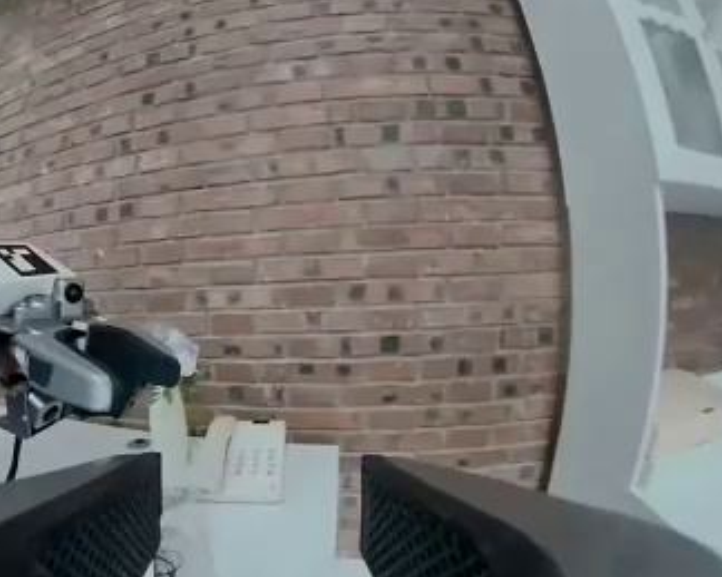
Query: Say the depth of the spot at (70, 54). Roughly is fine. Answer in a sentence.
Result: The distance from the camera to the spot at (70, 54) is 63cm.
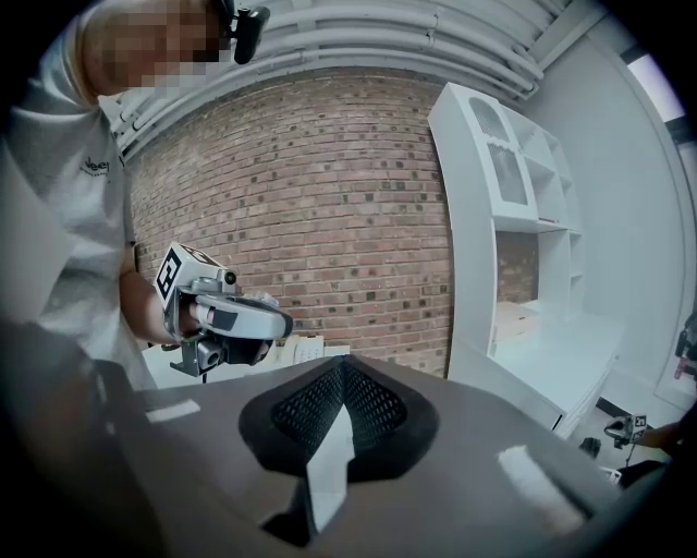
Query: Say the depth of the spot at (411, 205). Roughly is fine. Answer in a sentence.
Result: The distance from the camera to the spot at (411, 205) is 74cm.
